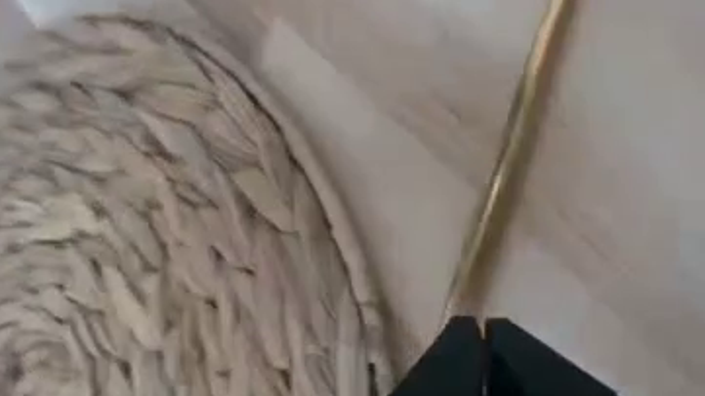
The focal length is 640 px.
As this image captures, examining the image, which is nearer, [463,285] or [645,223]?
[645,223]

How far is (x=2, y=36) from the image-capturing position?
0.375 meters

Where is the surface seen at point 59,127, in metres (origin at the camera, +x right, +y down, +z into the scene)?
(-0.131, -0.031, 0.305)

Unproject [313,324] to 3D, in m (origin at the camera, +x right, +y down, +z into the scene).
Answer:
(-0.012, 0.039, 0.197)

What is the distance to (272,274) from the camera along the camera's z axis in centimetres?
21.0

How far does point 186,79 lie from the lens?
0.819 feet

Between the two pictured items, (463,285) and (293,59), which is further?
(293,59)

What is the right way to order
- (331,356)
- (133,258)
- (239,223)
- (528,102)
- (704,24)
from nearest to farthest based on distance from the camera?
(704,24), (528,102), (331,356), (239,223), (133,258)

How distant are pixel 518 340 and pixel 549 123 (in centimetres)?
9.0

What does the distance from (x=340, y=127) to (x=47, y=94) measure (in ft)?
0.558

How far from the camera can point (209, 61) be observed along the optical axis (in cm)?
24.6

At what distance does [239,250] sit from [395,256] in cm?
5.9

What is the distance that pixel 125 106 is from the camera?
10.72 inches

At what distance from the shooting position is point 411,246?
0.625 feet

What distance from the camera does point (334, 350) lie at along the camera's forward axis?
19.2 cm

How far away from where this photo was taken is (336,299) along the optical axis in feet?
0.634

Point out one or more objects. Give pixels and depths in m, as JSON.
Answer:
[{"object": "thin golden utensil handle", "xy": [532, 102], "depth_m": 0.170}]

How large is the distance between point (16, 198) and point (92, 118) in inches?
2.71
